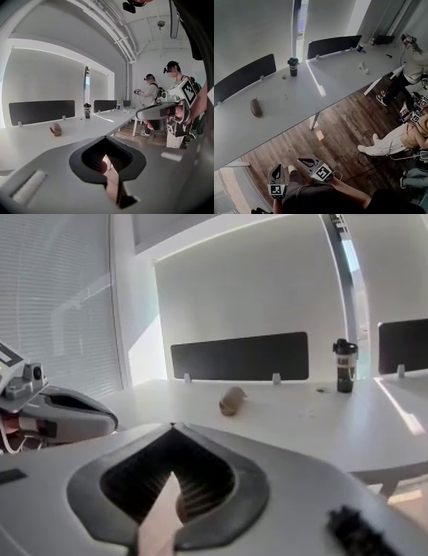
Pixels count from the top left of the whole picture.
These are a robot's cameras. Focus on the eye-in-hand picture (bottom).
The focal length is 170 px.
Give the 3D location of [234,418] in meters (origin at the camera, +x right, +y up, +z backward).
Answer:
(0.073, -0.117, -0.616)

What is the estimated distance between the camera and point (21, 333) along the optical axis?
0.44m

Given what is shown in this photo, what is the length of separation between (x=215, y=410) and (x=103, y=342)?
0.77 metres

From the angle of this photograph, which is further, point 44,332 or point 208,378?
point 208,378

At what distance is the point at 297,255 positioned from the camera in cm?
79.1

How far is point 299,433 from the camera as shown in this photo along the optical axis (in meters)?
0.48

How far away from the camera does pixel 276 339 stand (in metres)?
0.81

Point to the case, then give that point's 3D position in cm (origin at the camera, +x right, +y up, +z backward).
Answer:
[233, 400], at (7.3, -5.9, -65.6)

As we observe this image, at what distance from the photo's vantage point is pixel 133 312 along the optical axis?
1.02 meters

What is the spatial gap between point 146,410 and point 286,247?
1.19 metres

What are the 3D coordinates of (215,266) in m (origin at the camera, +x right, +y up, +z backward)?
(0.044, 0.777, -0.955)

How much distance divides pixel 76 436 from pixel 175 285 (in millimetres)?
1241

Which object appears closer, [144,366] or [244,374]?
[244,374]

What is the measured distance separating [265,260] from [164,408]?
101.8cm

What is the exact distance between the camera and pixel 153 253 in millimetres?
977

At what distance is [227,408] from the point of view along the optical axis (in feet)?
2.06

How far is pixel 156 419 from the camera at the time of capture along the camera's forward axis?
627mm

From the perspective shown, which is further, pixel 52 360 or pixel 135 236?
pixel 135 236
